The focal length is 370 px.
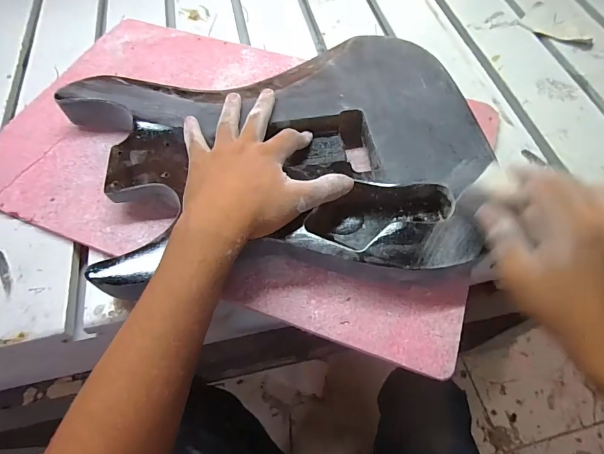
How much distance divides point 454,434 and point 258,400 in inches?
22.56

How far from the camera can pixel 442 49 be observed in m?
0.520

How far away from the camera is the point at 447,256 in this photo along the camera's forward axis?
0.306 meters

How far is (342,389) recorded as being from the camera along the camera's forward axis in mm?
1021

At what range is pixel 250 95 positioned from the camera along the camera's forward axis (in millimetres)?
402

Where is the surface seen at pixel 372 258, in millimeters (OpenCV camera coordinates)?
(58, 26, 306)

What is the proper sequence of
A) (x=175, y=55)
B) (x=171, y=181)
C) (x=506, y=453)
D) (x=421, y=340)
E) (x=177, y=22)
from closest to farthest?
1. (x=421, y=340)
2. (x=171, y=181)
3. (x=175, y=55)
4. (x=177, y=22)
5. (x=506, y=453)

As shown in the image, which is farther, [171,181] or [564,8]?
[564,8]

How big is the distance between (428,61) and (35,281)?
1.545ft

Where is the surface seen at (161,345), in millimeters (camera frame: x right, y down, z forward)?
(-91, 76, 240)

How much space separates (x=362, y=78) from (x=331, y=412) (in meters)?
0.889

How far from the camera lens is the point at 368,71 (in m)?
0.414

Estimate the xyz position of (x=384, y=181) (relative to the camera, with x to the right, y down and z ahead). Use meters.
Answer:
(0.076, -0.043, 0.346)

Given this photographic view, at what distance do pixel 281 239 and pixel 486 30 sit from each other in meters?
0.467

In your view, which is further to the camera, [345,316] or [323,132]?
[323,132]

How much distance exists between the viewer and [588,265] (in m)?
0.243

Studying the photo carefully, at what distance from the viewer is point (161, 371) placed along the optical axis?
9.23 inches

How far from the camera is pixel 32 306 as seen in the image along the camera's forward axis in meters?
0.344

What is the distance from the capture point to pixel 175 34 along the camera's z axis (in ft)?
1.737

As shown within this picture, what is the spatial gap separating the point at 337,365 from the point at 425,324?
2.591 feet

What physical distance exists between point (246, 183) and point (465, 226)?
189 mm

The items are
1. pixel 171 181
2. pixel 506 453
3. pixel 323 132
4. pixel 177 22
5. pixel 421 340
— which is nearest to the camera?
pixel 421 340

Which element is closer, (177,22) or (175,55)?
(175,55)
